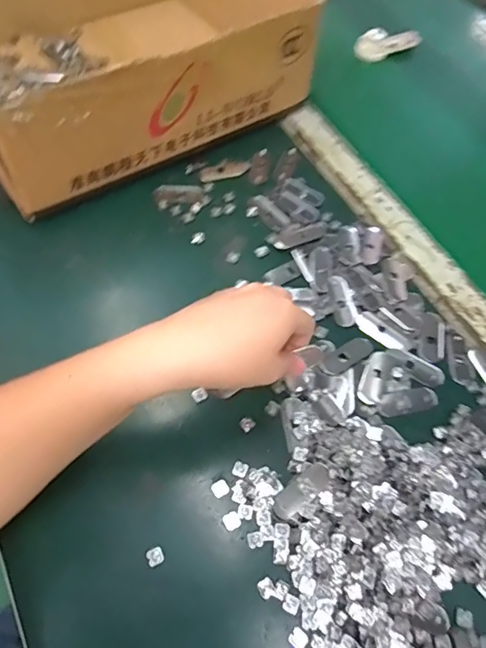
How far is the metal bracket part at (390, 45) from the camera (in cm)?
66.7
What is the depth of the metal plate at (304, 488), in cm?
35.8
